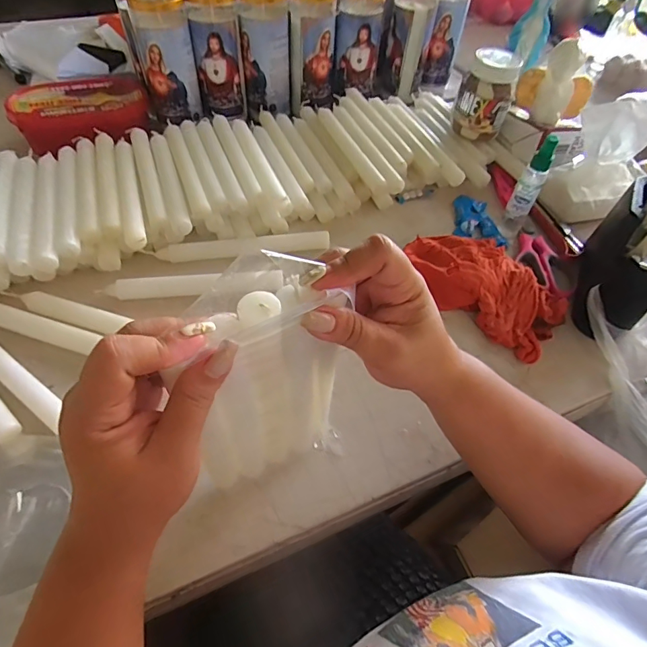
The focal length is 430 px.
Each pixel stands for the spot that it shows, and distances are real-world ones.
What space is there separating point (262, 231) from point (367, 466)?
1.040 ft

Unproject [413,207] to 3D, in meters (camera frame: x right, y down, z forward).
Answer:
(0.129, -0.166, 0.610)

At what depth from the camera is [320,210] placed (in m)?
0.582

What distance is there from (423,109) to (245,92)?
30.3 cm

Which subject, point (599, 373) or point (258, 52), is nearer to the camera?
point (599, 373)

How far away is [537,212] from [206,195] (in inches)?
18.08

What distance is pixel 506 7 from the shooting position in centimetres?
114.2

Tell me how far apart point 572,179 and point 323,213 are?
34.5 centimetres

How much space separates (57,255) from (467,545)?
2.563 feet

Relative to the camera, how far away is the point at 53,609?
20.2 cm

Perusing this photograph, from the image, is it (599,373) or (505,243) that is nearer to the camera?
(599,373)

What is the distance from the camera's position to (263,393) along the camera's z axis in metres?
0.273

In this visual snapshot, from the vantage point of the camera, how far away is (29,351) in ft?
1.402

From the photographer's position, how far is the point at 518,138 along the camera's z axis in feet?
2.111

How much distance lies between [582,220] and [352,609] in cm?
58.1

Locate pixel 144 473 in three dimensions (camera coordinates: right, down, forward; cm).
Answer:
(-8.0, 6.7, 19.1)

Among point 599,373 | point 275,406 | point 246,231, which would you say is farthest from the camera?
point 246,231

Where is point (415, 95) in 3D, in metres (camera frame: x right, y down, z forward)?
(0.171, -0.421, 0.787)

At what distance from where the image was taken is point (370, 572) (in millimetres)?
476

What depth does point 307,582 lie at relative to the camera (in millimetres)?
508

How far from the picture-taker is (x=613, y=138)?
589mm

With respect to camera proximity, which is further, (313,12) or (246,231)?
(313,12)

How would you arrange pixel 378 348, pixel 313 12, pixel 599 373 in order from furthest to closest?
pixel 313 12 → pixel 599 373 → pixel 378 348
